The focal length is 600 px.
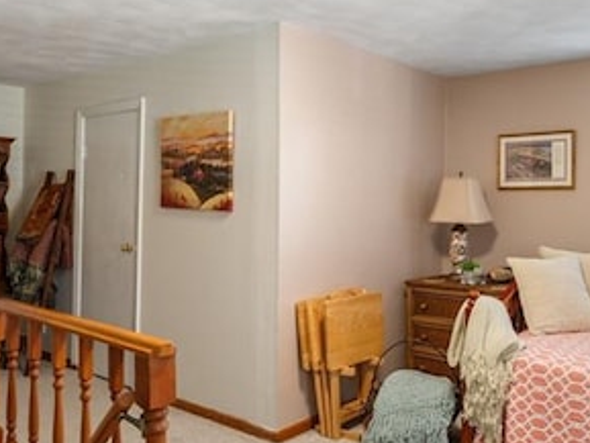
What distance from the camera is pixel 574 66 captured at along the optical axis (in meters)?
3.86

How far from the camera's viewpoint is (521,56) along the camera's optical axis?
382cm

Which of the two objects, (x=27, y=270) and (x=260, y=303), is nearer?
(x=260, y=303)

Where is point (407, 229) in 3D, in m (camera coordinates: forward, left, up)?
(4.35, -0.83, -0.06)

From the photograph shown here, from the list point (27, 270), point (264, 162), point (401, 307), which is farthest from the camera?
point (27, 270)

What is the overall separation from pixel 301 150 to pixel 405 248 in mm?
1240

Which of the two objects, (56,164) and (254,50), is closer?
(254,50)

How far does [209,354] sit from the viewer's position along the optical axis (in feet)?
12.9

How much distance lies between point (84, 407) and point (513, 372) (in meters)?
1.86

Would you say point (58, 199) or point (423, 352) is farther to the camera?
point (58, 199)

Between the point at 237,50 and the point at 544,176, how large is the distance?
2.23 m

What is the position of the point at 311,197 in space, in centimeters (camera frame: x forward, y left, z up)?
(364, -11, 15)

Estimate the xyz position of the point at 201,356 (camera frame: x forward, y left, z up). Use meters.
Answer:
(3.98, 0.55, -0.83)

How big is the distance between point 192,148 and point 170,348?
2.20 m

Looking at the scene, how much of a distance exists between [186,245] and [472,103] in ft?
7.64

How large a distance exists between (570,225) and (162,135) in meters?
2.84

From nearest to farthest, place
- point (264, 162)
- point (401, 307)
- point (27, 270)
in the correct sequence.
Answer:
point (264, 162) < point (401, 307) < point (27, 270)

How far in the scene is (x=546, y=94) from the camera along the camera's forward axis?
403 cm

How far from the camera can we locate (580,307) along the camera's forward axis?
3219mm

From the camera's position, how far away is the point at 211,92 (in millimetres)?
3897

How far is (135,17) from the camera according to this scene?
344 cm

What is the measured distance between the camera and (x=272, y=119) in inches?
137

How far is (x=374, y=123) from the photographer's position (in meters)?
4.03
